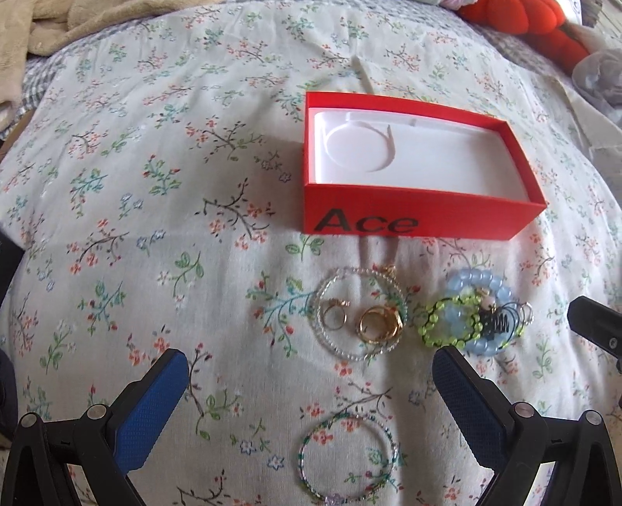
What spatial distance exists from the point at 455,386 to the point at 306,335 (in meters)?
0.107

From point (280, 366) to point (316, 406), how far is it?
0.110 feet

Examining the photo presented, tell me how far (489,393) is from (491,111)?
387 millimetres

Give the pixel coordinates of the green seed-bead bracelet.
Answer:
(348,459)

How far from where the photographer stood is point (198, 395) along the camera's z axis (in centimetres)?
15.4

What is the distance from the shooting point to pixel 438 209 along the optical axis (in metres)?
0.169

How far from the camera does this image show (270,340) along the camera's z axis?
0.172 m

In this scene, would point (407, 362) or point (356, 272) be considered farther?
point (356, 272)

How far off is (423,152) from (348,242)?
3.58 inches

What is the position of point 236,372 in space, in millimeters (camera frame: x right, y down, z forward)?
(-46, 69, 163)

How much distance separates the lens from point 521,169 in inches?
6.98

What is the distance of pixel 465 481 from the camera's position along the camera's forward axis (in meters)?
0.123

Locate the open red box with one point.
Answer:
[412,222]

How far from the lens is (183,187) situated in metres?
0.209

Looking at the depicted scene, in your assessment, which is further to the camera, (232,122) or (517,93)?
(517,93)

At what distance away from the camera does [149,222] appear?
7.63 inches

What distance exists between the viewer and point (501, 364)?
0.165 metres

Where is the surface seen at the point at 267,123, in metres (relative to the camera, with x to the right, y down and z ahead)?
(-0.041, -0.128, 0.239)

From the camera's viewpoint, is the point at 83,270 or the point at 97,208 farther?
the point at 97,208
